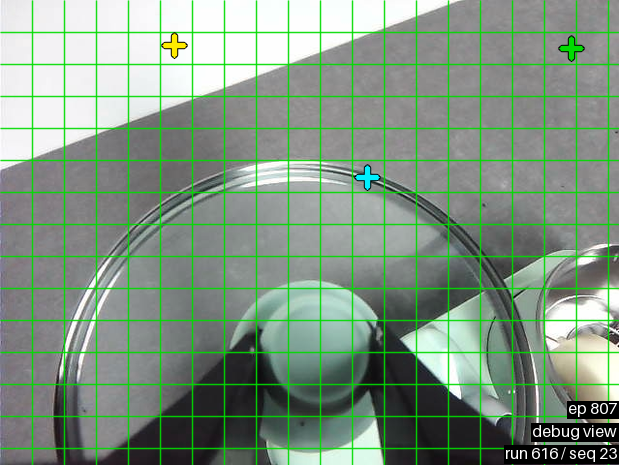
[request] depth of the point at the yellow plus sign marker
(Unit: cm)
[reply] 46.8 cm
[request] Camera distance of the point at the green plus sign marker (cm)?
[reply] 62.0 cm
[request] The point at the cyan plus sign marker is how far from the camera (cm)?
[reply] 17.8 cm
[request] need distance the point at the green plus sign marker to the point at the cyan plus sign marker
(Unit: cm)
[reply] 61.1 cm
